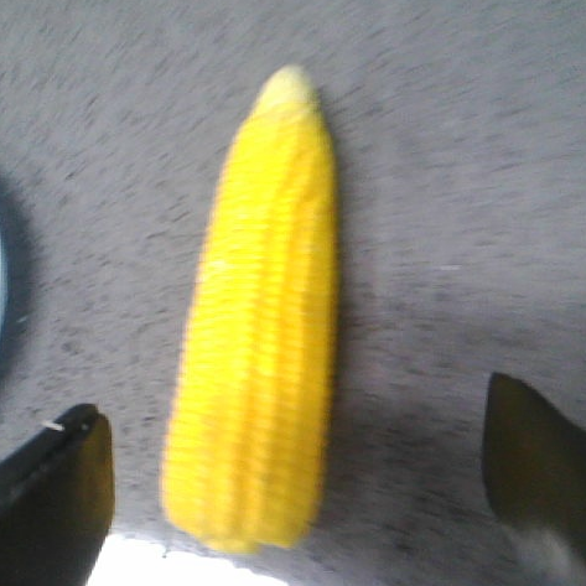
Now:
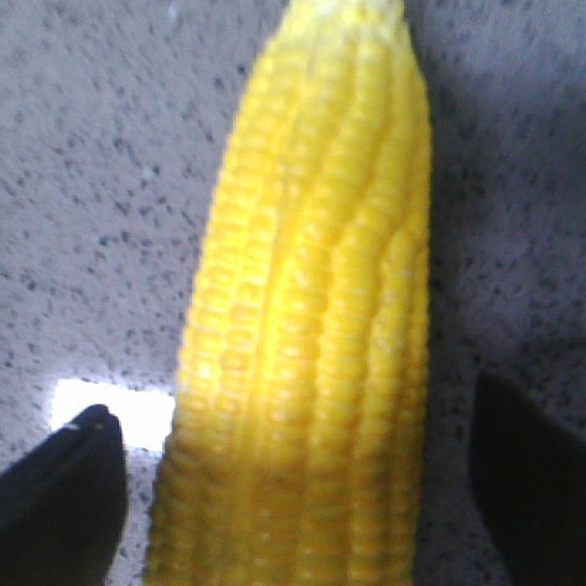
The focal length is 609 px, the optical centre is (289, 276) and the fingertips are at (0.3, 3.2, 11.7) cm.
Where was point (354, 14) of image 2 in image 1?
[291, 103]
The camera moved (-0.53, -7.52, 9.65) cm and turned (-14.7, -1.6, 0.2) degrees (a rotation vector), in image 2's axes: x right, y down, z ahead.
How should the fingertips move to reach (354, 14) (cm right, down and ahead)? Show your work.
In image 1: (291, 103)
Lens distortion: small
Corrected for the turn = (291, 103) rotated by (14.7, 1.6, -0.2) degrees = (308, -84)
Shift in y = -84 - 14 = -98 px
Pixels from centre = -84 - 276 = -360 px
Depth = (focal length * move down - pixels from centre * move ahead) / shift = (609 * (-7.52) - (-360) * 9.65) / (-98) = (-4579.68 - (-3474)) / (-98) = -1105.68 / (-98) = 11.3 cm
Right of the camera = (x - centre x) * depth / focal length = (354 - 289) * 11.3 / 609 = 1.2 cm
Down from the camera = (y - centre y) * depth / focal length = (14 - 276) * 11.3 / 609 = -4.9 cm
From the fingertips = (right, down, depth) - fingertips = (1.2, -4.9, 11.3) - (0.3, 3.2, 11.7) = (0.9, -8.1, -0.4) cm
Would the fingertips close on that exact spot? no
